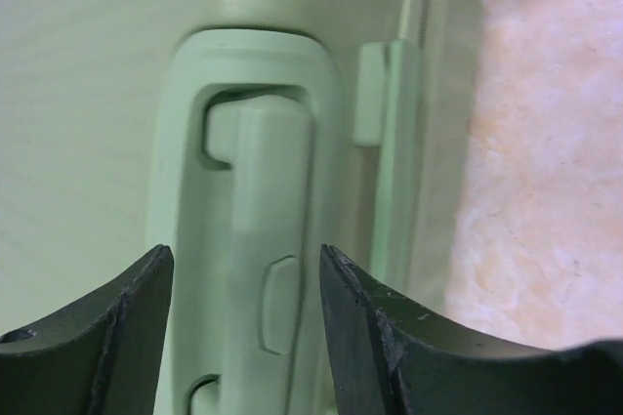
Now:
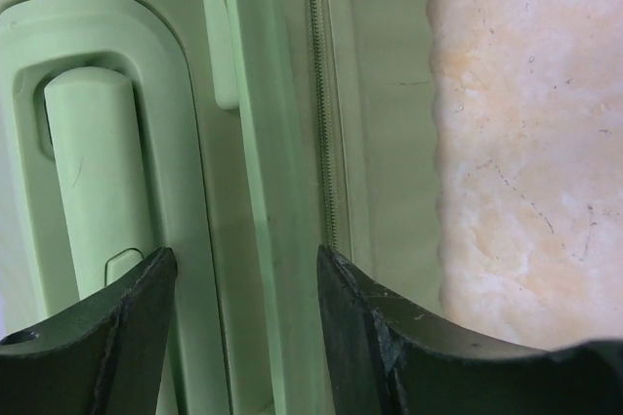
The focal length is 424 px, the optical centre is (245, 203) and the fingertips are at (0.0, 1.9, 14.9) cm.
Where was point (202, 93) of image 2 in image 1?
[344, 130]
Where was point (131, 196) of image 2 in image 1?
[298, 212]
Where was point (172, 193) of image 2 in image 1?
[321, 213]
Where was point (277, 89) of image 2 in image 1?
[406, 139]
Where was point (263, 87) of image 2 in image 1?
[401, 134]
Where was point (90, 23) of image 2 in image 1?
[290, 61]
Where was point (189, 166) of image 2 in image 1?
[332, 192]
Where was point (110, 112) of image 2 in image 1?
[298, 140]
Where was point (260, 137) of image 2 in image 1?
[395, 175]
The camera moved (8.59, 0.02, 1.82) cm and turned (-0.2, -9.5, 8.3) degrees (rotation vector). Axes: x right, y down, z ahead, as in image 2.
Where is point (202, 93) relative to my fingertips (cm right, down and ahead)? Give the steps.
Same point in image 1: (344, 130)
Lens distortion: small
Without the rotation = (344, 130) rotated by (0.2, 9.5, -8.3) degrees = (409, 105)
Disparity in x = 409 - 202 = 207 px
Pixels from centre = 409 - 245 = 164 px
Depth = (focal length * move right - pixels from centre * move ahead) / disparity = (424 * 8.59 - 164 * 1.82) / 207 = (3642.16 - 298.48) / 207 = 3343.68 / 207 = 16.2 cm
Right of the camera = (x - centre x) * depth / focal length = (202 - 245) * 16.2 / 424 = -1.6 cm
Down from the camera = (y - centre y) * depth / focal length = (93 - 203) * 16.2 / 424 = -4.2 cm
Offset = (right, down, depth) - fingertips = (-1.6, -4.2, 16.2) - (0.0, 1.9, 14.9) = (-1.6, -6.1, 1.3) cm
Would the fingertips close on that exact spot? no
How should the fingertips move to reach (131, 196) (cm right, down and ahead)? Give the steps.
Same point in image 1: (298, 212)
Lens distortion: small
Without the rotation = (298, 212) rotated by (0.2, 9.5, -8.3) degrees = (372, 198)
Disparity in x = 372 - 131 = 241 px
Pixels from centre = 372 - 245 = 127 px
Depth = (focal length * move right - pixels from centre * move ahead) / disparity = (424 * 8.59 - 127 * 1.82) / 241 = (3642.16 - 231.14) / 241 = 3411.02 / 241 = 14.2 cm
Right of the camera = (x - centre x) * depth / focal length = (131 - 245) * 14.2 / 424 = -3.8 cm
Down from the camera = (y - centre y) * depth / focal length = (196 - 203) * 14.2 / 424 = -0.2 cm
Offset = (right, down, depth) - fingertips = (-3.8, -0.2, 14.2) - (0.0, 1.9, 14.9) = (-3.8, -2.1, -0.7) cm
Would the fingertips close on that exact spot? no
